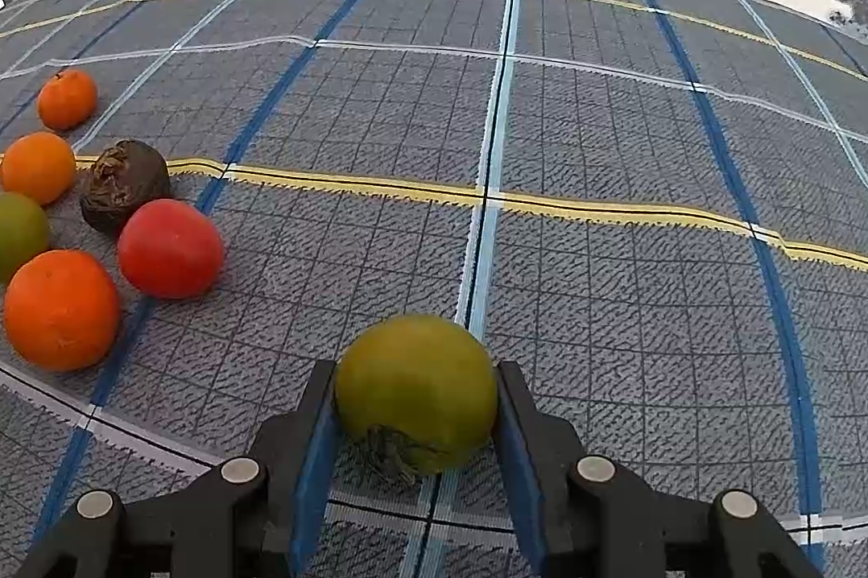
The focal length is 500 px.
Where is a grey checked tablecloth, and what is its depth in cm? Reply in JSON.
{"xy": [620, 266], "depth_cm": 15.0}
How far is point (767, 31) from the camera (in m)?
0.284
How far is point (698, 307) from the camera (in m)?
0.138
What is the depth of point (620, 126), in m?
0.198
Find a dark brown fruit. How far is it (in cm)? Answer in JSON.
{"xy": [126, 183], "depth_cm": 15.8}
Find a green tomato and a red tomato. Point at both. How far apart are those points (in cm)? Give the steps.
Green tomato: pixel (415, 390), depth: about 9.8 cm
Red tomato: pixel (169, 249), depth: about 13.3 cm
Difference across the image: about 7.8 cm
Depth difference = 13.3 - 9.8 = 3.5 cm
Distance = sqrt(difference across the image^2 + depth difference^2) = sqrt(7.8^2 + 3.5^2) = 8.5 cm
